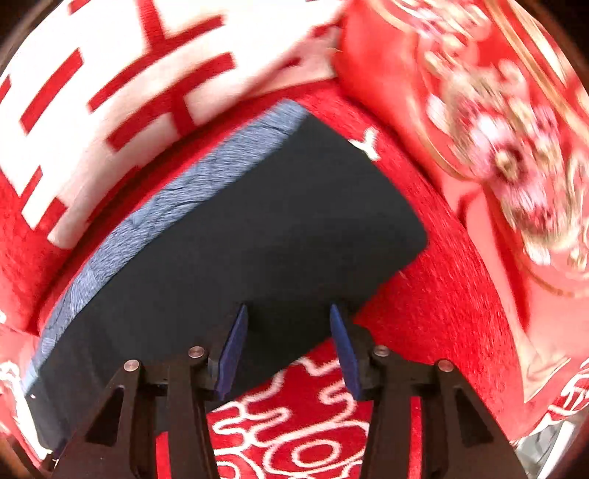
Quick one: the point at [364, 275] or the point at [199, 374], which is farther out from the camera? the point at [364, 275]
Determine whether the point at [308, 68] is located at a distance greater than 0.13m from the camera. yep
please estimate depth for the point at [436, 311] 0.117m
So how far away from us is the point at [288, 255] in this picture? 0.136m
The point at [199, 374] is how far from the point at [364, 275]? 0.102m
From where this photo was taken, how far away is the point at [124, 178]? 0.143m
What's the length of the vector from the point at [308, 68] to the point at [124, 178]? 0.197m
